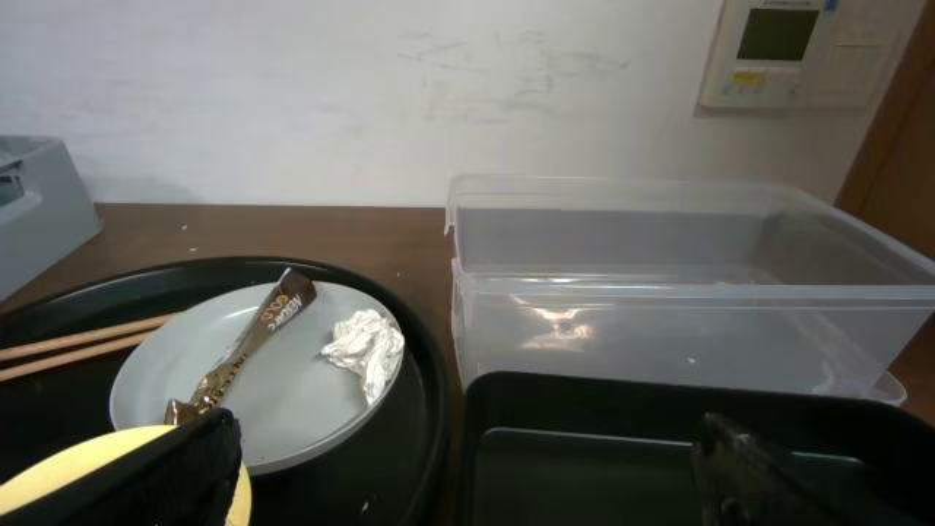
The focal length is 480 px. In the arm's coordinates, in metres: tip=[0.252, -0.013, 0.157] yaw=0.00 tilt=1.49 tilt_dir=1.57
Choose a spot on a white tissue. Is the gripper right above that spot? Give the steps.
White tissue: at (365, 349)
Going straight down, the gripper lands: below the picture
Error right in the picture ≈ -0.067 m
Error up in the picture ≈ 0.202 m
Picture right, in the arm's axes = (cos(yaw), sin(yaw)) = (cos(0.00), sin(0.00)) = (1.000, 0.000)
Picture up, in the arm's axes = (-sin(yaw), cos(yaw)) = (0.000, 1.000)
Move = error right · picture right + error up · picture up = -0.067 · (1.000, 0.000) + 0.202 · (0.000, 1.000) = (-0.067, 0.202) m
New position = tip + move = (0.252, -0.013) + (-0.067, 0.202) = (0.185, 0.189) m
Distance to move = √((-0.067)² + 0.202²) = 0.213 m
Lined up (within 0.02 m)? 0.213 ≥ 0.02, so no
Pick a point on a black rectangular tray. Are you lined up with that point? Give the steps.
Black rectangular tray: at (576, 459)
Going straight down, the gripper lands: below the picture
Error right in the picture ≈ 0.073 m
Error up in the picture ≈ 0.126 m
Picture right, in the arm's axes = (cos(yaw), sin(yaw)) = (cos(0.00), sin(0.00)) = (1.000, 0.000)
Picture up, in the arm's axes = (-sin(yaw), cos(yaw)) = (0.000, 1.000)
Move = error right · picture right + error up · picture up = 0.073 · (1.000, 0.000) + 0.126 · (0.000, 1.000) = (0.073, 0.126) m
New position = tip + move = (0.252, -0.013) + (0.073, 0.126) = (0.325, 0.113) m
Distance to move = √(0.073² + 0.126²) = 0.146 m
Lined up (within 0.02 m)? 0.146 ≥ 0.02, so no
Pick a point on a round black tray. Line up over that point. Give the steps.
Round black tray: at (365, 484)
Going straight down, the gripper lands: below the picture
Error right in the picture ≈ -0.050 m
Error up in the picture ≈ 0.106 m
Picture right, in the arm's axes = (cos(yaw), sin(yaw)) = (cos(0.00), sin(0.00)) = (1.000, 0.000)
Picture up, in the arm's axes = (-sin(yaw), cos(yaw)) = (0.000, 1.000)
Move = error right · picture right + error up · picture up = -0.050 · (1.000, 0.000) + 0.106 · (0.000, 1.000) = (-0.050, 0.106) m
New position = tip + move = (0.252, -0.013) + (-0.050, 0.106) = (0.202, 0.093) m
Distance to move = √((-0.050)² + 0.106²) = 0.117 m
Already lined up (within 0.02 m)? 0.117 ≥ 0.02, so no
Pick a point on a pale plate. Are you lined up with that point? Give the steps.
Pale plate: at (297, 402)
Going straight down, the gripper lands: below the picture
Error right in the picture ≈ -0.108 m
Error up in the picture ≈ 0.164 m
Picture right, in the arm's axes = (cos(yaw), sin(yaw)) = (cos(0.00), sin(0.00)) = (1.000, 0.000)
Picture up, in the arm's axes = (-sin(yaw), cos(yaw)) = (0.000, 1.000)
Move = error right · picture right + error up · picture up = -0.108 · (1.000, 0.000) + 0.164 · (0.000, 1.000) = (-0.108, 0.164) m
New position = tip + move = (0.252, -0.013) + (-0.108, 0.164) = (0.144, 0.151) m
Distance to move = √((-0.108)² + 0.164²) = 0.196 m
Lined up (within 0.02 m)? 0.196 ≥ 0.02, so no
